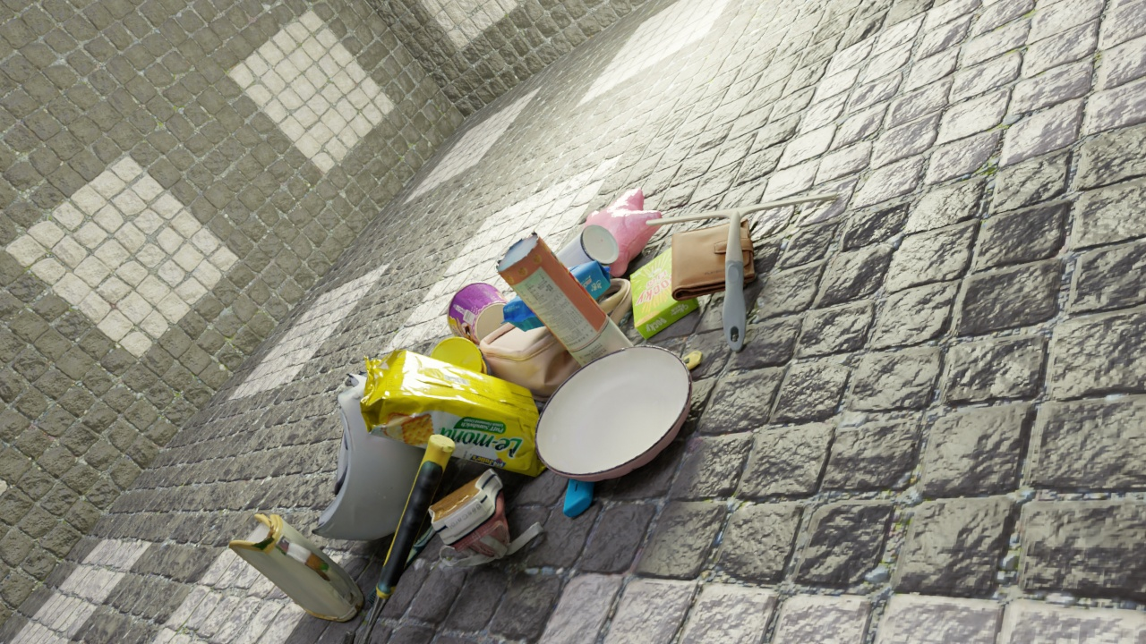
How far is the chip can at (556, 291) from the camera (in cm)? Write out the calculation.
Opposite edges: (512, 244), (608, 354)
Real size across the view ≈ 17.9 cm
Apparent size = √((608 − 512)² + (354 − 244)²) = 146 px
Focal length ≈ 820 px
Depth = focal length × real size ÷ apparent size = 820 × 17.9 ÷ 146 = 100.5 cm
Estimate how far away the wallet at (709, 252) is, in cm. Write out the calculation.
Opposite edges: (671, 271), (754, 254)
Real size across the view ≈ 10.9 cm
Apparent size = √((754 − 671)² + (271 − 254)²) = 85 px
Depth = focal length × real size ÷ apparent size = 820 × 10.9 ÷ 85 = 105.2 cm
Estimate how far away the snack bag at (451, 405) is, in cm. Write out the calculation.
Opposite edges: (364, 386), (535, 432)
Real size across the view ≈ 22.1 cm
Apparent size = √((535 − 364)² + (432 − 386)²) = 177 px
Depth = focal length × real size ÷ apparent size = 820 × 22.1 ÷ 177 = 102.4 cm
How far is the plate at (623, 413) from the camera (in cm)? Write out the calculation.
Opposite edges: (542, 411), (689, 411)
Real size across the view ≈ 16.5 cm
Apparent size = 689 − 542 = 147 px
Depth = focal length × real size ÷ apparent size = 820 × 16.5 ÷ 147 = 92.0 cm
